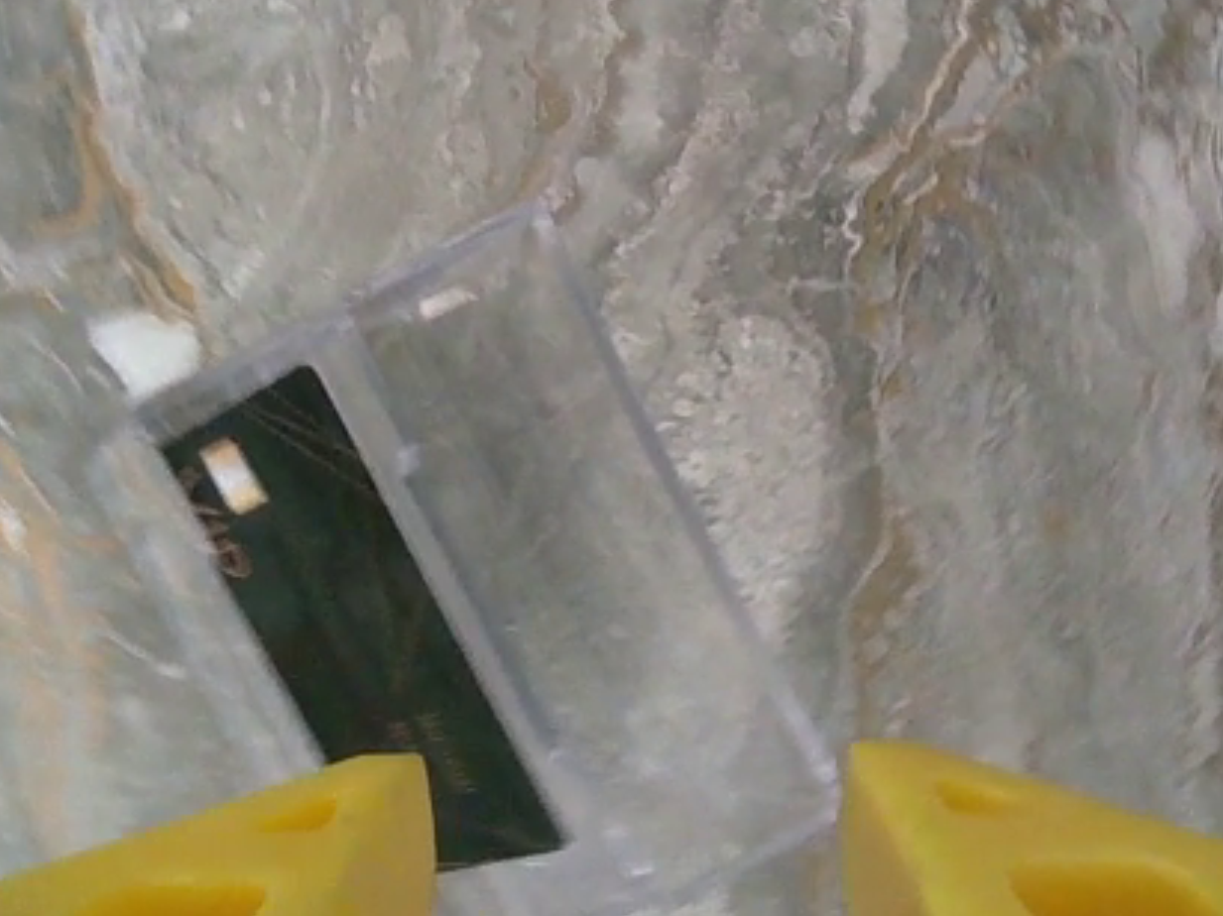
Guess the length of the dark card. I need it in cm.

8.3 cm

